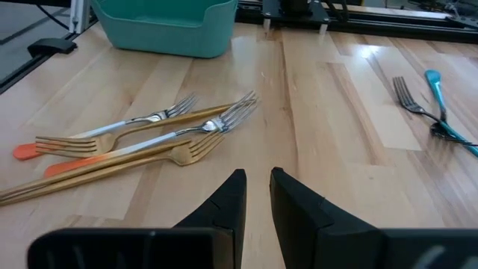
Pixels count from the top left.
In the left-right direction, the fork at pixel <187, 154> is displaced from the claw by 5.8 centimetres left.
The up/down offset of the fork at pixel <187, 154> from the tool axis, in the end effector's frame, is 3.9 centimetres down.
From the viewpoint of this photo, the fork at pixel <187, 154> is 22.6 centimetres away.
